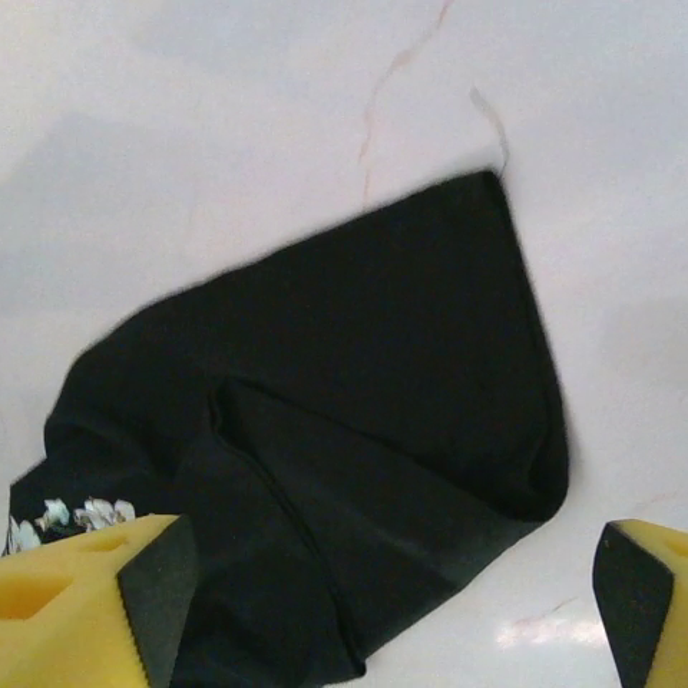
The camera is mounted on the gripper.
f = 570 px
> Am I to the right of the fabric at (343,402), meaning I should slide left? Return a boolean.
True
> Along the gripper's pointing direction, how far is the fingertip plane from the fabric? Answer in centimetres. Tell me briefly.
Roughly 16.5cm.
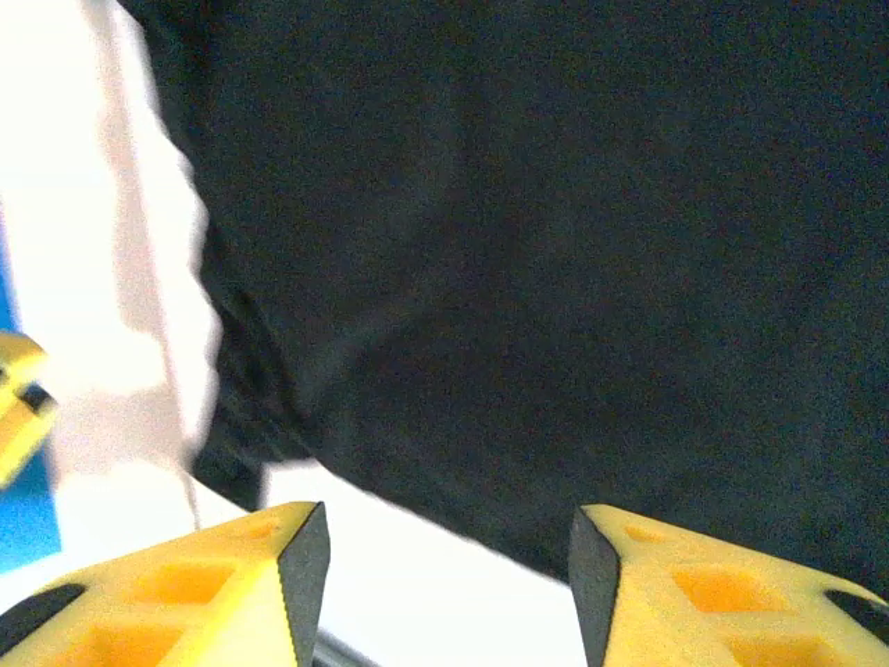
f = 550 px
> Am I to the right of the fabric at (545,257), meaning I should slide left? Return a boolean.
False
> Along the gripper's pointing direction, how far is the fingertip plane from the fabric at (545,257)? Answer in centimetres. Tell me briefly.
Roughly 19.4cm.
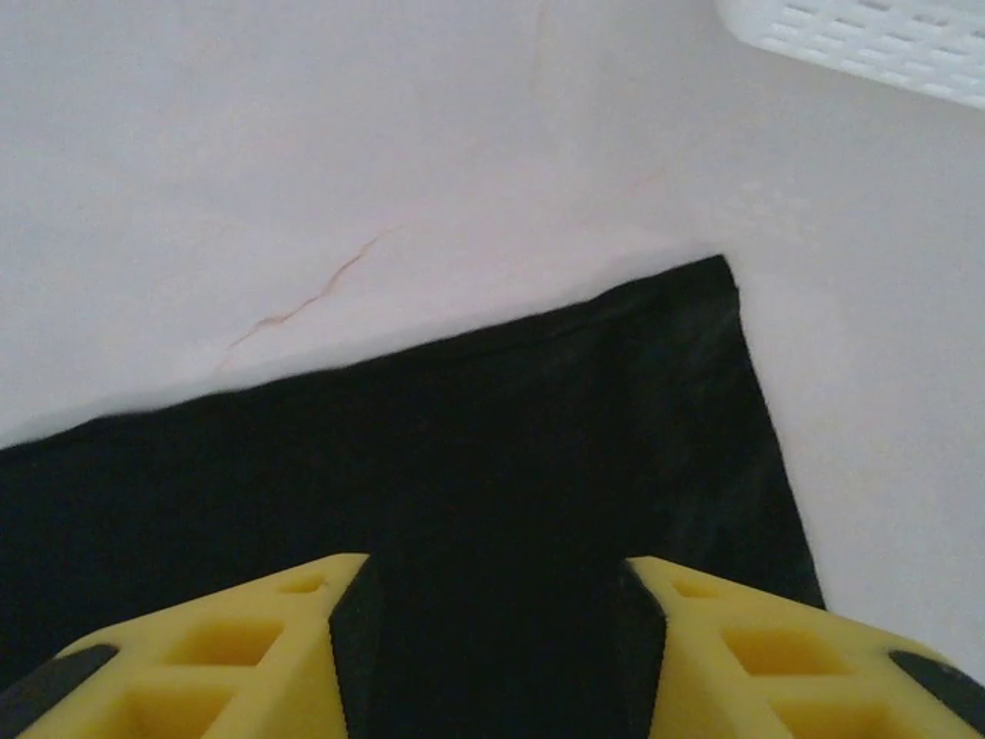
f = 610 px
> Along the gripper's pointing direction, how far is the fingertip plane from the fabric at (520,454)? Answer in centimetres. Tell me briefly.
Roughly 8.9cm.
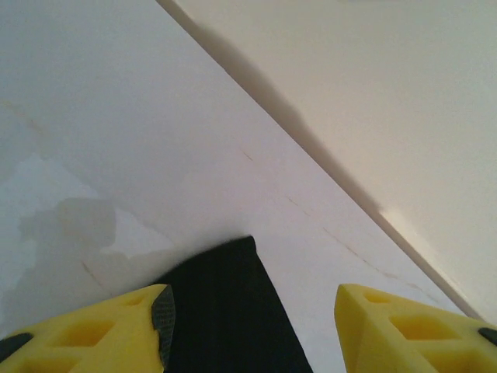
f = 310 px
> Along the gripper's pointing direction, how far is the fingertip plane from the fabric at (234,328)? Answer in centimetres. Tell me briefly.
Roughly 3.1cm.
